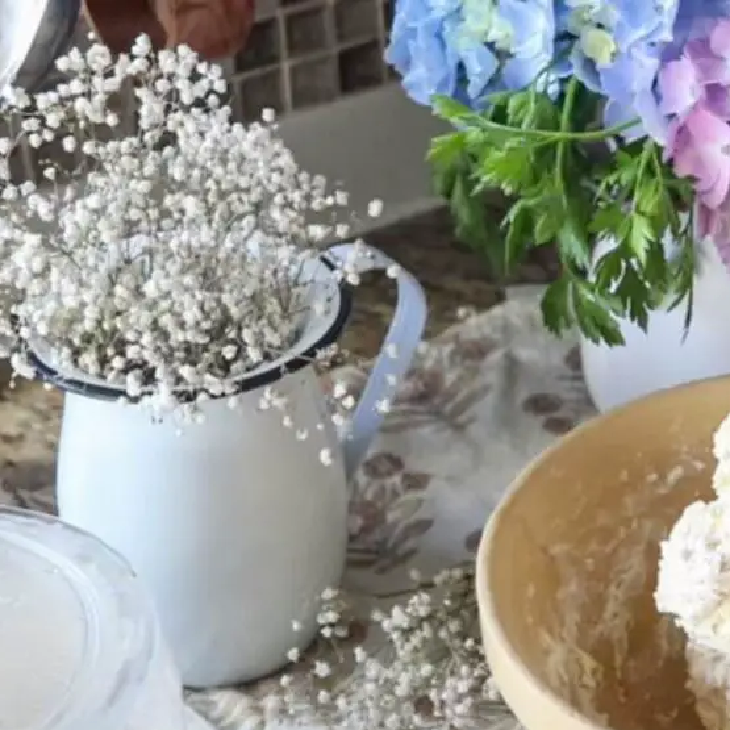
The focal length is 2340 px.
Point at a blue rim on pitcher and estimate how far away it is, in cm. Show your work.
Location: (250, 382)
Edge pixels: (40, 379), (346, 322)
Span in the image = √((346 − 40)² + (379 − 322)²) = 311 px
Actual span ≈ 13.7 cm
Depth = focal length × actual span ÷ span in the image = 2340 × 13.7 ÷ 311 = 103.1 cm
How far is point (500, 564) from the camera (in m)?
1.00
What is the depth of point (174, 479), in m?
1.03
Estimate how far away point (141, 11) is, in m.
1.21
